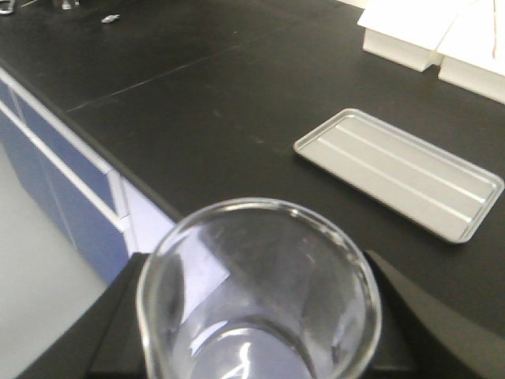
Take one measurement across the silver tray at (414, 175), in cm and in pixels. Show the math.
Physical span ≈ 23.6 cm
Edges: (324, 123), (484, 215)
Apparent span = √((484 - 324)² + (215 - 123)²) = 185 px
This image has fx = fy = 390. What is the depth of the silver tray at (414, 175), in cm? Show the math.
Distance = focal length × physical span / apparent span = 390 × 23.6 / 185 = 49.8 cm
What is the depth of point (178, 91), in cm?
64.8
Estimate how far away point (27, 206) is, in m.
1.413
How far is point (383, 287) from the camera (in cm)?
10.3
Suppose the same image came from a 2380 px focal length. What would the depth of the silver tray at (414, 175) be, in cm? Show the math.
Distance = focal length × physical span / apparent span = 2380 × 23.6 / 185 = 303.6 cm
